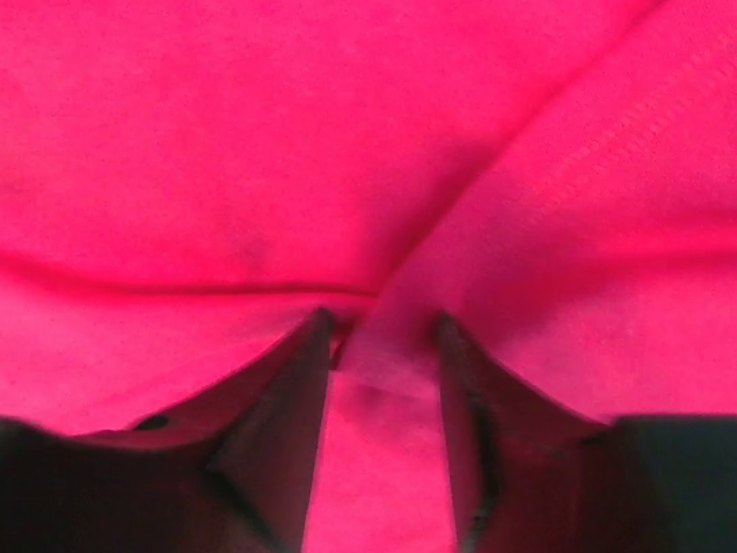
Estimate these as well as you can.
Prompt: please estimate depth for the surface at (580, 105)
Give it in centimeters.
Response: The depth is 12 centimeters.

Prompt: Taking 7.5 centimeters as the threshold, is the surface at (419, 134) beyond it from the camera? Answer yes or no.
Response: Yes

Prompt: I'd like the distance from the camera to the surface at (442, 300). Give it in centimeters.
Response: About 14 centimeters.

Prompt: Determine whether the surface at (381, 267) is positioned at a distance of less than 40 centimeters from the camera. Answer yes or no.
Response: Yes

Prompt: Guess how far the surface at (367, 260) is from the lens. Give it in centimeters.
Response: Maybe 15 centimeters.

